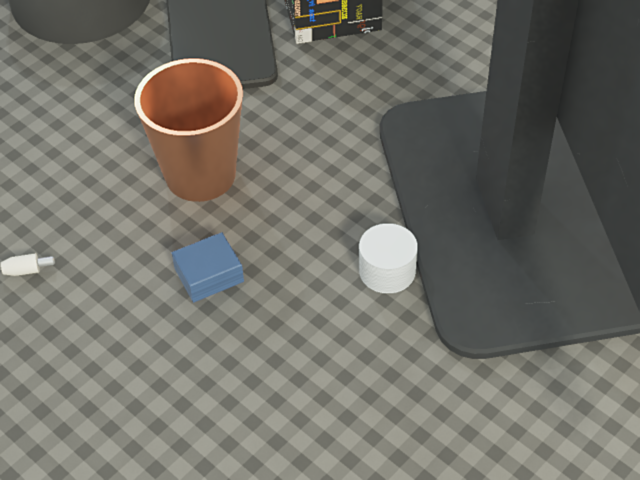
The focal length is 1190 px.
Straight-line distance, the block seen at column 208, row 267 to the cup seen at column 193, row 108: 125 mm.
Straight-line distance, the plug seen at column 25, row 264 to the cap seen at column 387, row 258: 235 mm.
Straight-line distance, point column 270, row 279 to point column 95, row 17: 272 mm.
Straight-line distance, point column 628, row 281 to point column 569, row 343: 121 mm.
Straight-line distance, point column 67, row 442 to point column 624, row 213: 345 mm.
